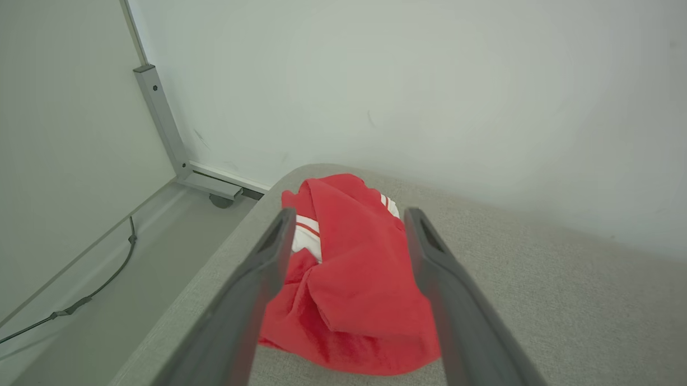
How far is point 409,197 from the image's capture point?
37.1cm

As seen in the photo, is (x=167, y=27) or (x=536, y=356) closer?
(x=536, y=356)

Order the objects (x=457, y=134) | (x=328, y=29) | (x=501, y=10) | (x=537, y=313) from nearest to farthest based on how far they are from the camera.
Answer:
(x=537, y=313)
(x=501, y=10)
(x=328, y=29)
(x=457, y=134)

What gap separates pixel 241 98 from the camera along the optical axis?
576 mm

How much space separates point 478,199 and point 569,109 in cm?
20.9

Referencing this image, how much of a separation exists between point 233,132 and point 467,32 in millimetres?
515

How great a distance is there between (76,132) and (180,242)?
31.8cm

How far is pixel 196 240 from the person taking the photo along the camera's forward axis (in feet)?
2.260

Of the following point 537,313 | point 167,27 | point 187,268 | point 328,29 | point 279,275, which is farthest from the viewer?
point 187,268

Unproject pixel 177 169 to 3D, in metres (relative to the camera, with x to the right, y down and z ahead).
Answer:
(-0.431, -0.062, 0.716)

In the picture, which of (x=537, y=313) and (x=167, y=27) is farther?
(x=167, y=27)

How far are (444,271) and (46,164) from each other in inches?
25.65

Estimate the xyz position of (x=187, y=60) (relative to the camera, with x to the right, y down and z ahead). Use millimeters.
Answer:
(-323, -274, 559)

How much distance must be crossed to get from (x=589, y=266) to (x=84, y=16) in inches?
31.82

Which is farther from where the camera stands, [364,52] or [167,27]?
[167,27]

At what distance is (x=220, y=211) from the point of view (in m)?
0.753

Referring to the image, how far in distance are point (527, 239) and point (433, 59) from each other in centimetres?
28.4

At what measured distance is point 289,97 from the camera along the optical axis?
536 millimetres

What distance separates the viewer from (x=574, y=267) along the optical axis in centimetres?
29.4

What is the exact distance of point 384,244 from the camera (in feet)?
0.708

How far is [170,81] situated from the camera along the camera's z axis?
609 millimetres

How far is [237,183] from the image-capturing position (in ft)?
2.467

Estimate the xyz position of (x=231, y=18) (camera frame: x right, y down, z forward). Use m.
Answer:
(-0.197, -0.308, 0.475)
